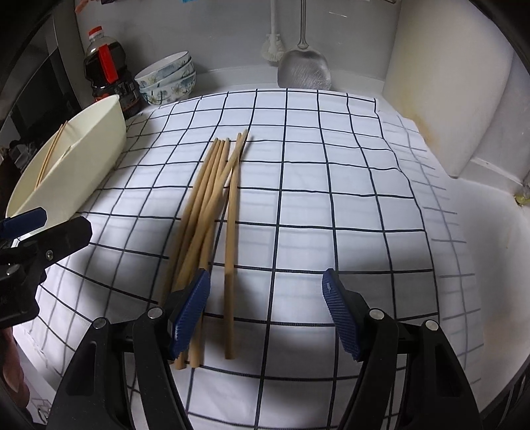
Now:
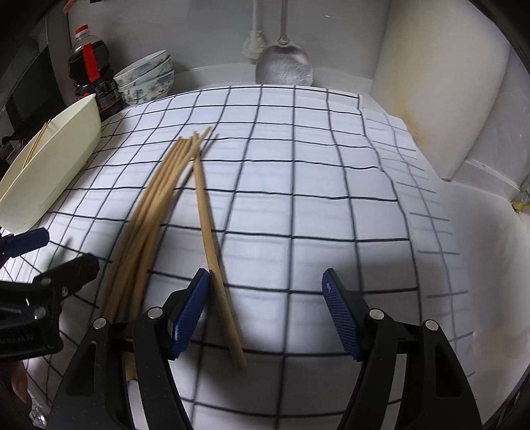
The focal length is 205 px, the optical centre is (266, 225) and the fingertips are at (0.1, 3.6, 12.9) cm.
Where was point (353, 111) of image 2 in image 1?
[371, 115]
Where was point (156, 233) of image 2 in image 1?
[213, 228]
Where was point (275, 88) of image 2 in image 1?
[299, 92]
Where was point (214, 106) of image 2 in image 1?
[243, 109]
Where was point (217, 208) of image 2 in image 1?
[266, 205]
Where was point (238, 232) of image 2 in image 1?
[286, 225]
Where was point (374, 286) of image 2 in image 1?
[399, 267]
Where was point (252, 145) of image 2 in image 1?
[288, 147]
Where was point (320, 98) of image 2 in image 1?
[341, 102]
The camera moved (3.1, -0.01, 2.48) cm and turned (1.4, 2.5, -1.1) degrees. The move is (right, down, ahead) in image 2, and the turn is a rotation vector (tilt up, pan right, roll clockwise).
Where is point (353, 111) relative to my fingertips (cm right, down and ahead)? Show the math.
Same point in image 1: (371, 115)
Lens distortion: too large to triangulate
Estimated depth ≈ 23.1 cm
Right of the camera ≈ 12.0 cm
Down from the camera ≈ -15.7 cm
From the fingertips = (right, down, depth) - fingertips = (12.0, -15.7, 23.1) - (0.1, 3.6, 12.9) = (11.9, -19.3, 10.2) cm
If I closed now, would that point be between the fingertips? no
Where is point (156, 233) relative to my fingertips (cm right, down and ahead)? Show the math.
Same point in image 1: (213, 228)
Lens distortion: too large to triangulate
Estimated depth ≈ 14.0 cm
Right of the camera ≈ -8.4 cm
Down from the camera ≈ 0.6 cm
From the fingertips = (right, down, depth) - fingertips = (-8.4, 0.6, 14.0) - (0.1, 3.6, 12.9) = (-8.5, -3.0, 1.1) cm
If I closed now, would that point be between the fingertips? no
